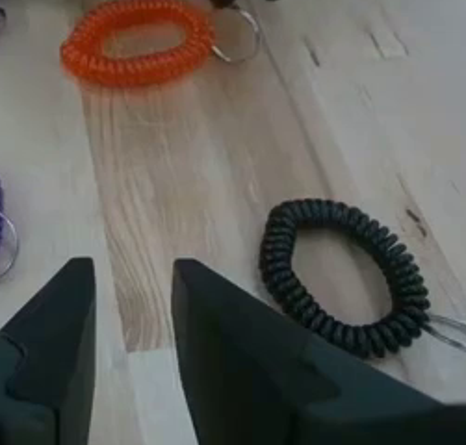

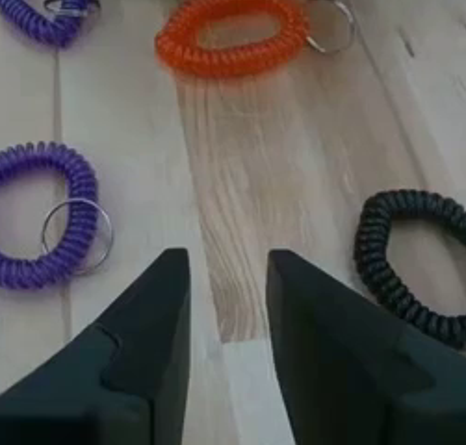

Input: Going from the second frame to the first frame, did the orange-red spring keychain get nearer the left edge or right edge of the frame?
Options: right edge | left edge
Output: left edge
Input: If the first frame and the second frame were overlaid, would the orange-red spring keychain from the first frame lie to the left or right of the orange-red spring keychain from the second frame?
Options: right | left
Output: left
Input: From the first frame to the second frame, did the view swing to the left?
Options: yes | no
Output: yes
